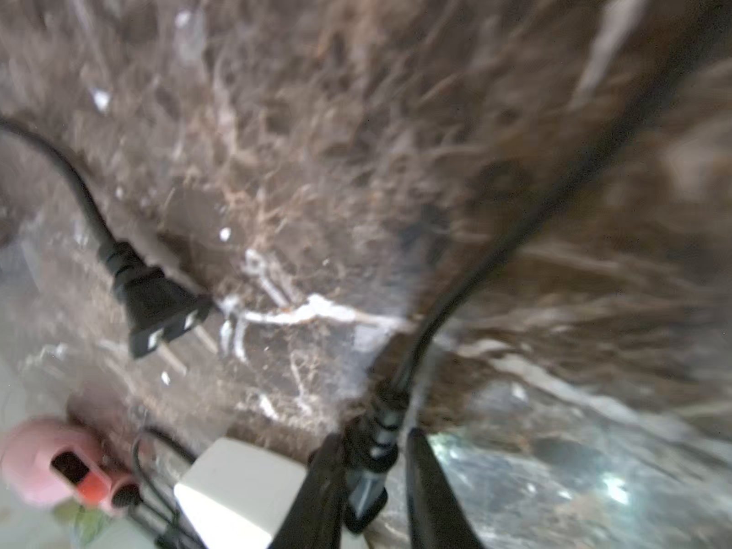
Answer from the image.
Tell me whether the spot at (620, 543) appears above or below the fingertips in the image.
below
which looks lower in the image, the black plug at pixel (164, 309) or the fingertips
the fingertips
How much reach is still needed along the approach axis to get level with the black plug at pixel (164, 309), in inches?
1.1 in
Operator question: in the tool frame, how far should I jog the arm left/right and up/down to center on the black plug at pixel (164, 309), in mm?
74 mm to the left / 30 mm up
